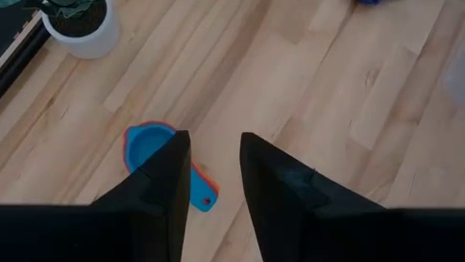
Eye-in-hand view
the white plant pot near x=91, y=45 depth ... 44 centimetres
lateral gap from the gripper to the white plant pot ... 15 centimetres to the left
